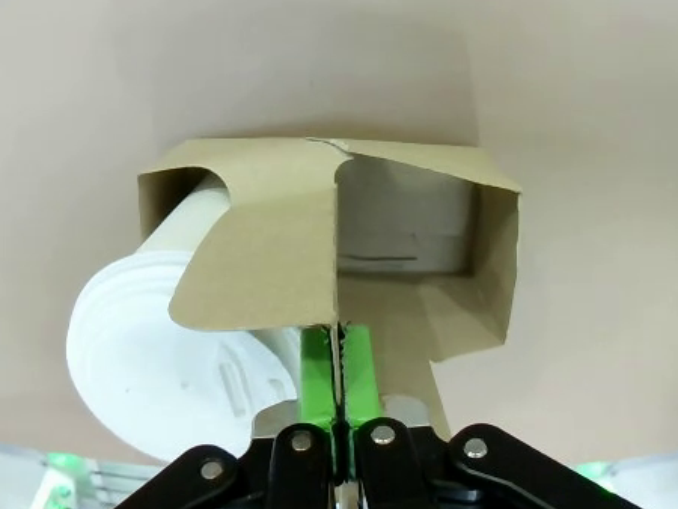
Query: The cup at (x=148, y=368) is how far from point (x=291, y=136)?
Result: Approximately 18 cm.
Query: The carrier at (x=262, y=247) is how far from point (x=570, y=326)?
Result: Approximately 27 cm.
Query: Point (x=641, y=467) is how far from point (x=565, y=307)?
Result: Approximately 41 cm.
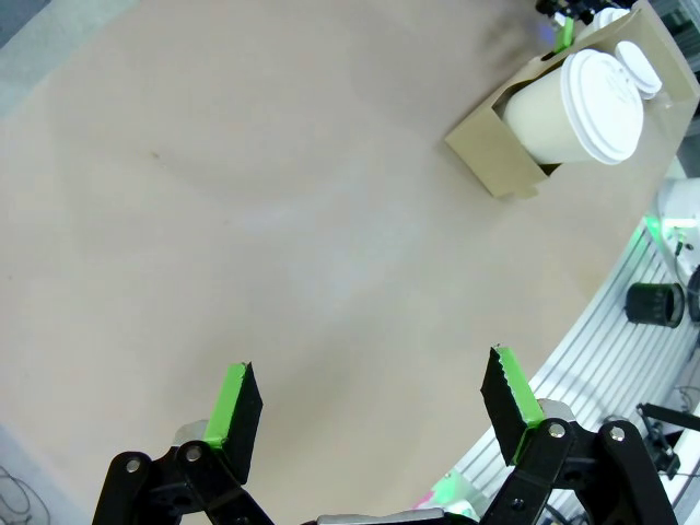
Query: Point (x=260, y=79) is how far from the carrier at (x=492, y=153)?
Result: Approximately 23 cm.
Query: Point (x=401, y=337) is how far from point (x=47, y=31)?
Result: Approximately 53 cm.
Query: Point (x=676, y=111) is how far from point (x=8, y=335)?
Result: Approximately 103 cm.
